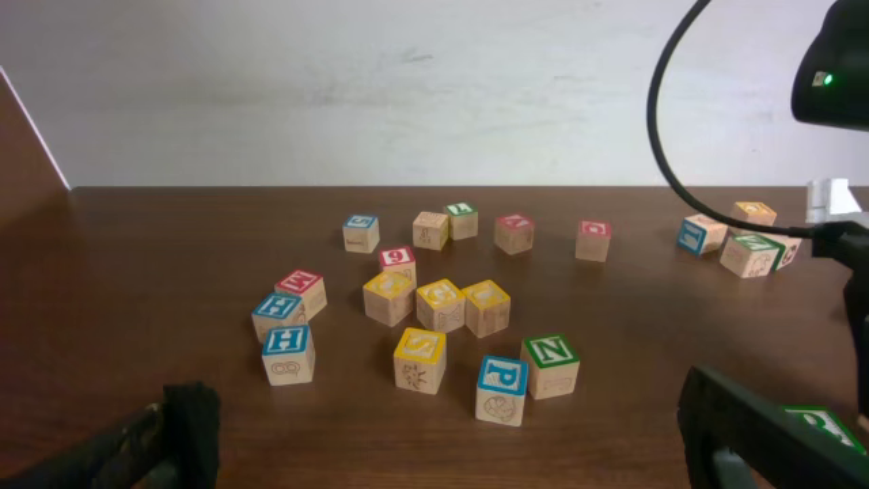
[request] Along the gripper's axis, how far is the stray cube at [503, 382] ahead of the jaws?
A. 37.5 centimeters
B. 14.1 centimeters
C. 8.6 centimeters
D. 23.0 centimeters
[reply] B
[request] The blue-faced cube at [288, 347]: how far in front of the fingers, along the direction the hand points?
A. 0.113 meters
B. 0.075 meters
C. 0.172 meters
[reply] C
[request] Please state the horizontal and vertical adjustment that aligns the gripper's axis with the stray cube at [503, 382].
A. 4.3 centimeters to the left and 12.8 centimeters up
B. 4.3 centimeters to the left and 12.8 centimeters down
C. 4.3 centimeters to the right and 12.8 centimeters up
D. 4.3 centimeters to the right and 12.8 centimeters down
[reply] D
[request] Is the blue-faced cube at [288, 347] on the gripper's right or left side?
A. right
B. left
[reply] B
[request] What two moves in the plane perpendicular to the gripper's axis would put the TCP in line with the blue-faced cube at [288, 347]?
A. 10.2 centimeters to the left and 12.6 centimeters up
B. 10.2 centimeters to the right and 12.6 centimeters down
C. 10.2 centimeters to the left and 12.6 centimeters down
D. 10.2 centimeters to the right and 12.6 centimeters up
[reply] C
